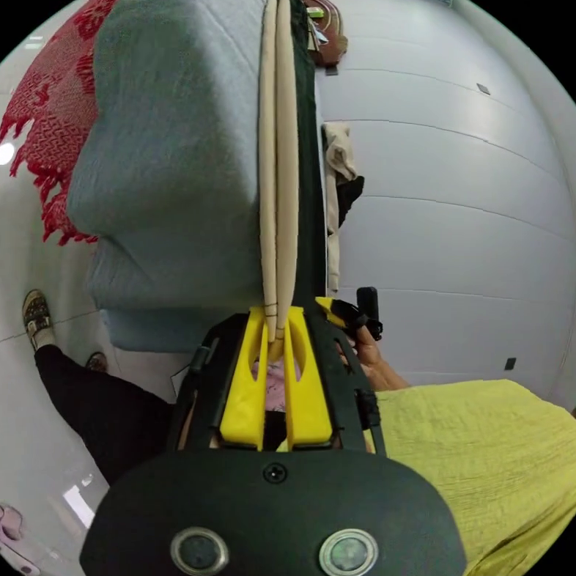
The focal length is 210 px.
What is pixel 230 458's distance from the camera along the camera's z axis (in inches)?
1.67

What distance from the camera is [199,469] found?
0.038 m

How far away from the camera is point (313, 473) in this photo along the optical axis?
4.0 centimetres

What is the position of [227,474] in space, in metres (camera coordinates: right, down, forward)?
(-0.015, 0.048, 0.038)

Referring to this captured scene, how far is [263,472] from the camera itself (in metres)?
0.040

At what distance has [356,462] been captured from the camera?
1.69 inches

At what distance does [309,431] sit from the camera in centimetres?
5.8

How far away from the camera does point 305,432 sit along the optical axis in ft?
0.189

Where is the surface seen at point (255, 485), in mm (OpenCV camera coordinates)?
(-8, 50, 37)

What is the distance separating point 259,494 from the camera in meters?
0.035

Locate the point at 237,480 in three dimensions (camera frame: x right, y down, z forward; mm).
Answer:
(-12, 49, 37)

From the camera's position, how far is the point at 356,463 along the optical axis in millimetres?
43
